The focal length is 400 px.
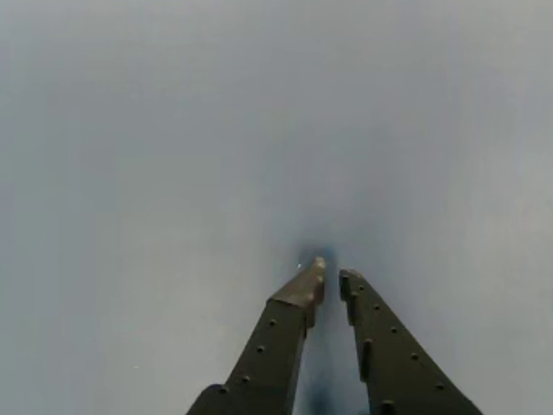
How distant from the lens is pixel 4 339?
17.4 centimetres

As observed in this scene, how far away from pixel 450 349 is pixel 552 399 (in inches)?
1.72

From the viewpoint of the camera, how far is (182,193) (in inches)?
6.28

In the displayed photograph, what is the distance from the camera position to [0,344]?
174 mm

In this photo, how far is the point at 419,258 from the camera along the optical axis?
0.492 feet

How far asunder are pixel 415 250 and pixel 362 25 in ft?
0.290

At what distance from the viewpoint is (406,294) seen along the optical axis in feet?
0.497

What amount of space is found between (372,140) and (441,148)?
0.087ft

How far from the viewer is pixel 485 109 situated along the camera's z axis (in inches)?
5.59

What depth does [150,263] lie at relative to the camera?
0.536 feet

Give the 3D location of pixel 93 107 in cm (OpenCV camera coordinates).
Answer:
(-7.1, -3.9, 16.1)

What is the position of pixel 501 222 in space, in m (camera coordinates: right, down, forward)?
(0.085, 0.006, 0.145)

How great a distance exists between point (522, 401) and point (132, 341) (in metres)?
0.154

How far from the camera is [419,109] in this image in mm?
145

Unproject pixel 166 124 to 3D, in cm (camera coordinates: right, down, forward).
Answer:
(-4.2, -3.2, 15.8)

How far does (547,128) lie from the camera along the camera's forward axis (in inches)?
5.50

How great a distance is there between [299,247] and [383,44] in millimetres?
84
